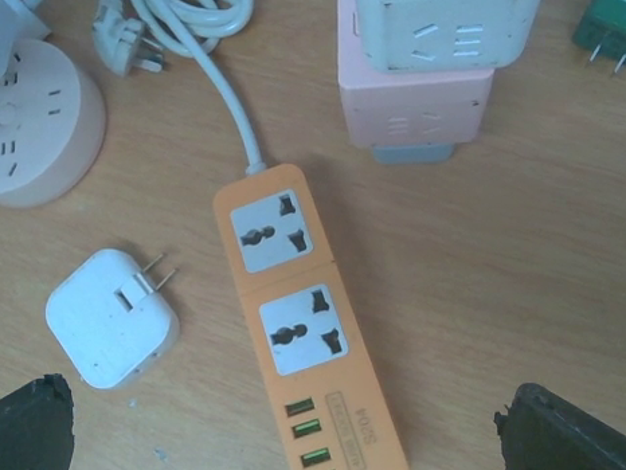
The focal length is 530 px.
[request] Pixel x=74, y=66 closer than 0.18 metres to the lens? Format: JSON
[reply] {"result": false}
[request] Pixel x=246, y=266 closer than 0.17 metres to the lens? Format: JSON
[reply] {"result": false}
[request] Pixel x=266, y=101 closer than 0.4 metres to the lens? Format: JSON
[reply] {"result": true}
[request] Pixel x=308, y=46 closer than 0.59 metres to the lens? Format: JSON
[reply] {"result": true}
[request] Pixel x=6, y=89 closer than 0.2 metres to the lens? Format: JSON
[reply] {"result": false}
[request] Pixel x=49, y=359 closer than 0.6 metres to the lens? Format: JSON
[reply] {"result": true}
